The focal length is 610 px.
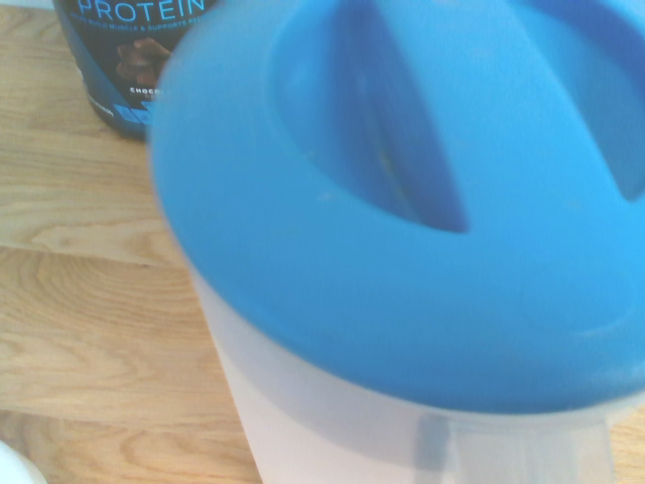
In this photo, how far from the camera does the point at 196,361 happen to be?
0.356 m

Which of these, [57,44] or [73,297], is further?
[57,44]

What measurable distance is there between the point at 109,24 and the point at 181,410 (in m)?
0.229

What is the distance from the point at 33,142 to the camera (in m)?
0.441

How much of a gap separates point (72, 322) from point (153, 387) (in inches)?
2.62

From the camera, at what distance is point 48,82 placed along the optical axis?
477mm

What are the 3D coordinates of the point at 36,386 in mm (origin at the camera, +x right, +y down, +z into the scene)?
(-158, 80, 342)

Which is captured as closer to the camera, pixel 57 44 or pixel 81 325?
pixel 81 325

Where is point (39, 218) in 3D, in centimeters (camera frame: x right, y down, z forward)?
(-18.6, -1.7, 40.5)

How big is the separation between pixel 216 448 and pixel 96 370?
0.083 metres

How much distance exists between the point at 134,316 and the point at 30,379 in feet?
0.212

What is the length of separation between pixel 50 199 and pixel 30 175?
0.026 m

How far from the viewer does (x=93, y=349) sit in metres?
0.357

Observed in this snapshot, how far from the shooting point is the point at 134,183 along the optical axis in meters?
0.427

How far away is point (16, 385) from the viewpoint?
13.46 inches

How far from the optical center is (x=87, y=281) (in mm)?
381

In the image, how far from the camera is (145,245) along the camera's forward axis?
399 mm

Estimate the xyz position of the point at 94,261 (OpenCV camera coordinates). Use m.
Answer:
(-0.145, 0.012, 0.390)

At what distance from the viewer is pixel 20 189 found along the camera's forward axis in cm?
41.8

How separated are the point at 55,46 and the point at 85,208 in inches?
6.71
